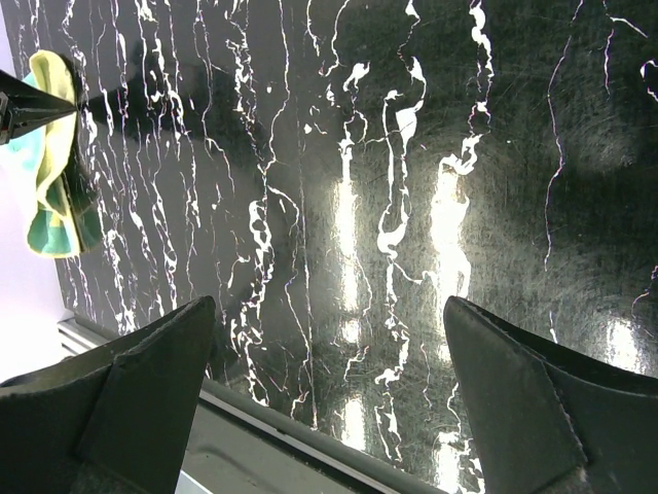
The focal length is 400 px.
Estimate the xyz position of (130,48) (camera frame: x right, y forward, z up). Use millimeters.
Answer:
(-210, 413, 210)

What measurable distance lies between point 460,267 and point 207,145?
253 mm

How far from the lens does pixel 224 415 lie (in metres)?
0.451

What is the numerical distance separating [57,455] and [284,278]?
277 mm

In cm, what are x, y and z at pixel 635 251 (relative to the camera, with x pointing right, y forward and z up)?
(14.3, 18.8, 0.0)

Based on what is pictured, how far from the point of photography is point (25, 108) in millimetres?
456

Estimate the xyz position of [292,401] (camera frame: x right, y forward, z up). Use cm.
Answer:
(-3.7, 37.0, -13.8)

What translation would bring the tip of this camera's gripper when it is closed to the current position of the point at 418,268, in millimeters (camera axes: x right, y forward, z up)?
(57, 111, 9)

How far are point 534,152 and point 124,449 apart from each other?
21.2cm

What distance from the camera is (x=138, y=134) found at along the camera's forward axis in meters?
0.438

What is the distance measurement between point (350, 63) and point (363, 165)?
6.6 cm

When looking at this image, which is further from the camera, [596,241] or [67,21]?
[67,21]

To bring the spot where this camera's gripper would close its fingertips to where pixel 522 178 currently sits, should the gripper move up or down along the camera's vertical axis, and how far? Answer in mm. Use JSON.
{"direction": "up", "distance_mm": 58}

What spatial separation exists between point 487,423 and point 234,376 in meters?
0.353

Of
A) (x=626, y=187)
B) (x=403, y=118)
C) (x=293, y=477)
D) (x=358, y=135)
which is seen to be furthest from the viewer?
(x=293, y=477)

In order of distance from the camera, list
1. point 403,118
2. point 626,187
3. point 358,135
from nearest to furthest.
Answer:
point 626,187 < point 403,118 < point 358,135

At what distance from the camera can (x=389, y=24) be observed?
239 millimetres

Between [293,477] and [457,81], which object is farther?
[293,477]

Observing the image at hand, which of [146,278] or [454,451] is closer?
[454,451]

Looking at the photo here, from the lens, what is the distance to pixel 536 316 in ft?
0.728

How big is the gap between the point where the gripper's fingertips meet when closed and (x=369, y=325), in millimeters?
153

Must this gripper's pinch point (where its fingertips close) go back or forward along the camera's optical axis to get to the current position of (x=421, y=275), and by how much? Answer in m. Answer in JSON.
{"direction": "forward", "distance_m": 0.112}

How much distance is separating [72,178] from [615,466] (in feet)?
2.216

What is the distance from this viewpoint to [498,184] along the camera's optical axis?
220 mm

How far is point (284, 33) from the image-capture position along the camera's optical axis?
28.7cm

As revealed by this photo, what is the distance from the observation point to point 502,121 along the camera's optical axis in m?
0.212

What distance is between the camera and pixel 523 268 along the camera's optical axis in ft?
0.723
